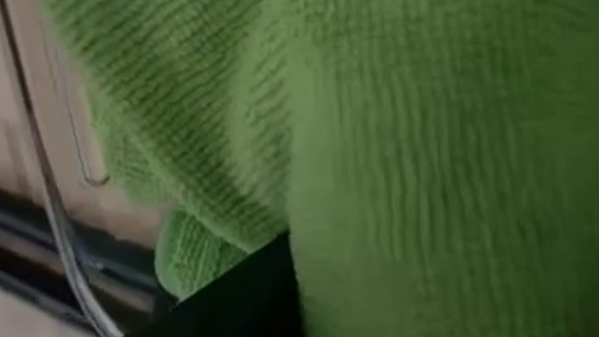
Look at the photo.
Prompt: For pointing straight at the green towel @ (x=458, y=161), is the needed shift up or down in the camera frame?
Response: Up.

